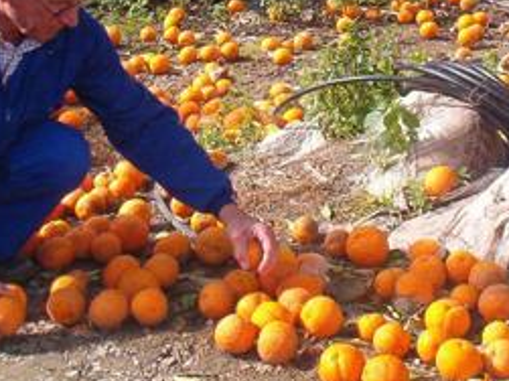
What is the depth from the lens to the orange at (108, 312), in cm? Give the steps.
Opposite edges: (87, 309), (129, 309)
Physical span parallel to the image plane ≈ 14.1 cm
Span in the image = 129 - 87 = 42 px
Focal length ≈ 1240 px
Distance from the camera = focal length · physical span / span in the image = 1240 · 14.1 / 42 = 416.3 cm
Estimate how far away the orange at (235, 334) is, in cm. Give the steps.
Opposite edges: (212, 333), (257, 333)
Physical span parallel to the image plane ≈ 14.2 cm
Span in the image = 257 - 212 = 45 px
Distance from the camera = focal length · physical span / span in the image = 1240 · 14.2 / 45 = 391.3 cm
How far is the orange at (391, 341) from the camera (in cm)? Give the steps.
Opposite edges: (371, 339), (411, 339)
Physical span parallel to the image plane ≈ 12.5 cm
Span in the image = 411 - 371 = 40 px
Distance from the camera = focal length · physical span / span in the image = 1240 · 12.5 / 40 = 387.5 cm
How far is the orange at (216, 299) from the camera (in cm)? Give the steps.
Opposite edges: (217, 279), (216, 319)
Physical span parallel to the image plane ≈ 13.5 cm
Span in the image = √((217 - 216)² + (319 - 279)²) = 40 px
Distance from the camera = focal length · physical span / span in the image = 1240 · 13.5 / 40 = 418.5 cm
